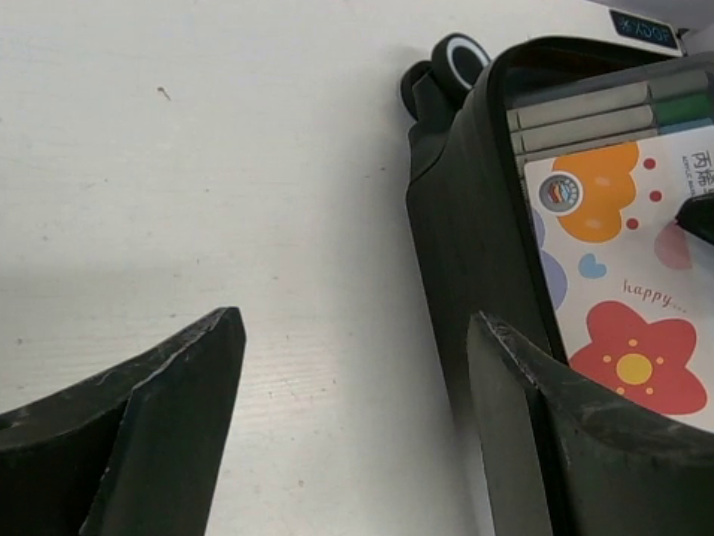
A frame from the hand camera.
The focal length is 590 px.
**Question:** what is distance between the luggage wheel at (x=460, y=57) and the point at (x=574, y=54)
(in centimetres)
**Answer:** 8.3

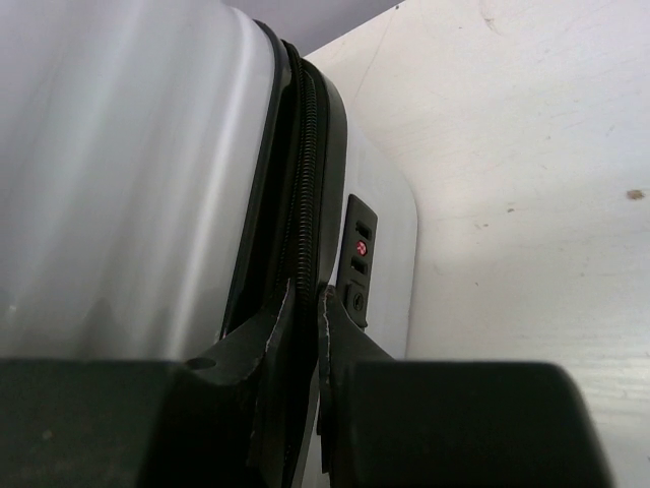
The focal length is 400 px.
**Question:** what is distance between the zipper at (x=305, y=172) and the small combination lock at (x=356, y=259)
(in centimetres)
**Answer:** 4.7

